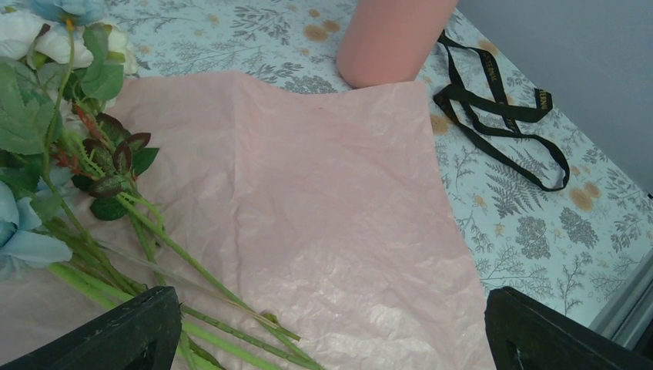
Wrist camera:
the blue bloom at pixel (30, 250) lateral position vs fingertips ... left: 20.7 cm
hand lateral shift for the paper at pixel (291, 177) ... left: 4.7 cm
measured depth of the blue bloom at pixel (30, 250) ... 22.5 cm
